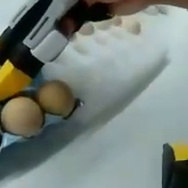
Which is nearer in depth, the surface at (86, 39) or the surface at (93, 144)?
surface at (93, 144)
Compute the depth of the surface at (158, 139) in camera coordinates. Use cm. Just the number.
24.3
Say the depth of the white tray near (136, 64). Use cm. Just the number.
31.9
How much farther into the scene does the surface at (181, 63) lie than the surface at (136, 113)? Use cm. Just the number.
14.6
